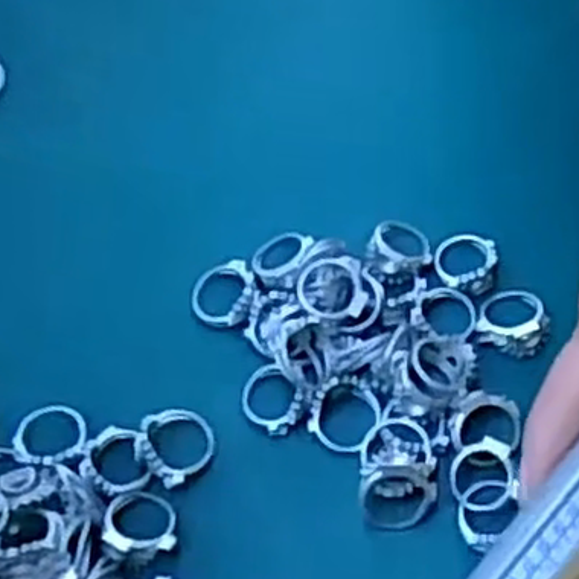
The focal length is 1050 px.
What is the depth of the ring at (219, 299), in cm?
35.2
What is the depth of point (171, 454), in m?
0.320
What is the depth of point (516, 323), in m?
0.342
